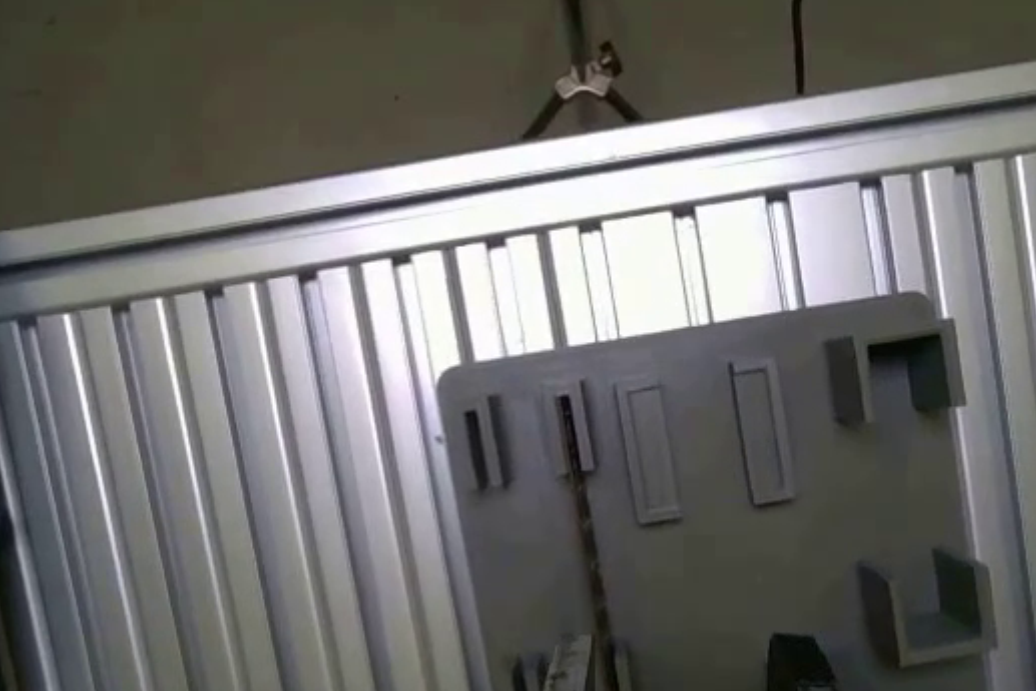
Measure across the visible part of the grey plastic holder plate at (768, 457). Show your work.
True span ~ 20.6 cm
Edge pixels: (479, 619), (965, 538)
Span in the image = sqrt((965 - 479)**2 + (619 - 538)**2) = 493 px
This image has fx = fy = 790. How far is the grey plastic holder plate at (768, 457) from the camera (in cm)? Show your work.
Depth = focal length * true span / span in the image = 790 * 20.6 / 493 = 33.0 cm
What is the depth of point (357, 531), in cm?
33.6
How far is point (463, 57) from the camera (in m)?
1.07
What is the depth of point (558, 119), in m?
0.92
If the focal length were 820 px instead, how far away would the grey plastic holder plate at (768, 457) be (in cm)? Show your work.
Depth = focal length * true span / span in the image = 820 * 20.6 / 493 = 34.3 cm
